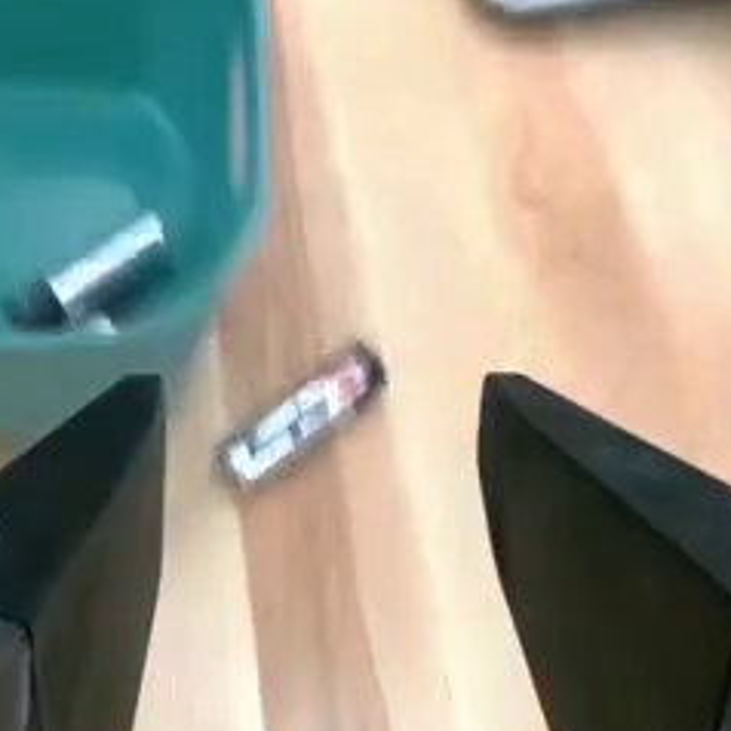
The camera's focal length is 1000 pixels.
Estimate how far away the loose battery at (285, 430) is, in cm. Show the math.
Physical size ≈ 5.1 cm
Opposite edges: (226, 478), (380, 356)
Apparent size = √((380 - 226)² + (478 - 356)²) = 196 px
Depth = focal length · physical size / apparent size = 1000 · 5.1 / 196 = 26.0 cm
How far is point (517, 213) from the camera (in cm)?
30.2
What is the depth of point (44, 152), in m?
0.302
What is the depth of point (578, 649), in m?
0.080
